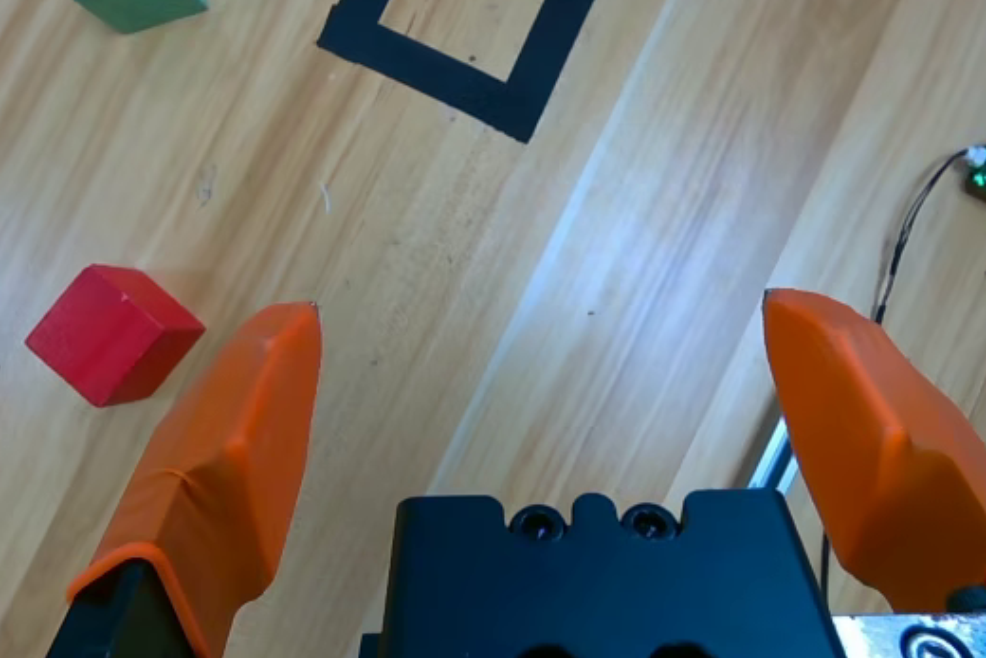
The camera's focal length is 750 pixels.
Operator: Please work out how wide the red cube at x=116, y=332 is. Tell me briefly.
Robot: A grasp on the red cube at x=116, y=332 requires a jaw opening of about 5.3 centimetres.
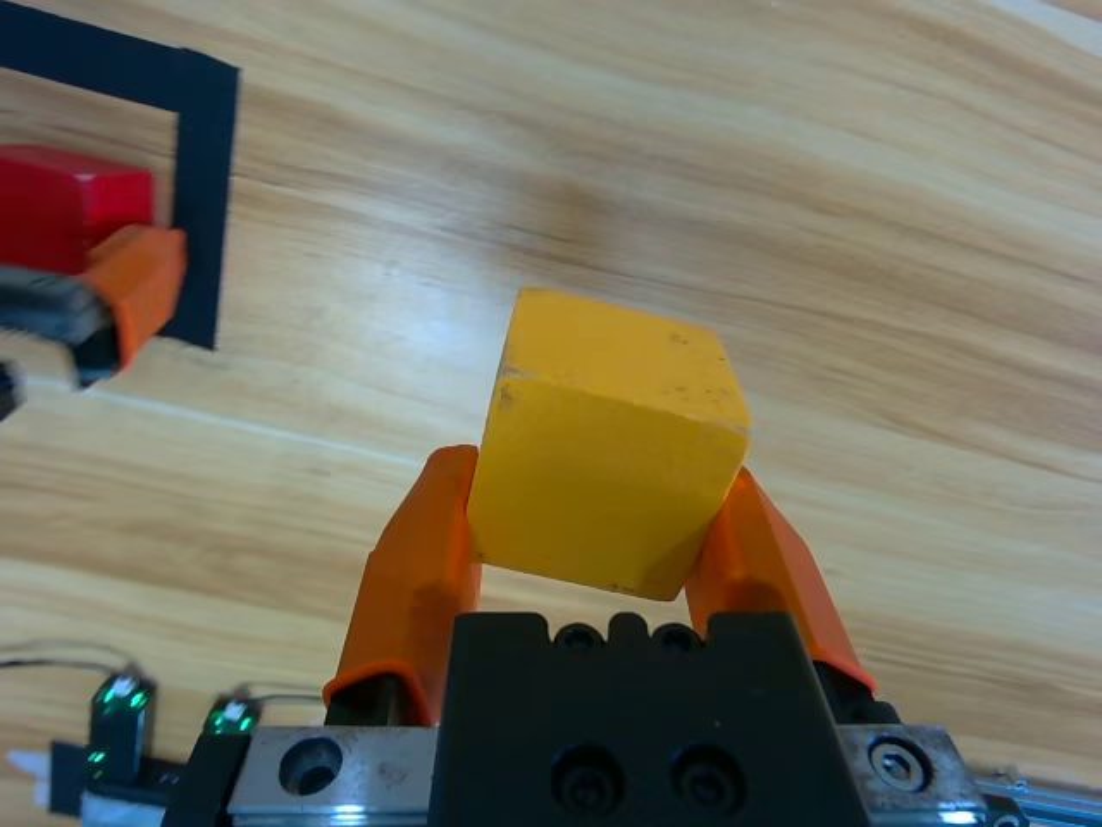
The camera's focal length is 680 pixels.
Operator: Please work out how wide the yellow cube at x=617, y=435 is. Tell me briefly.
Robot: A grasp on the yellow cube at x=617, y=435 requires a jaw opening of about 4.2 centimetres.
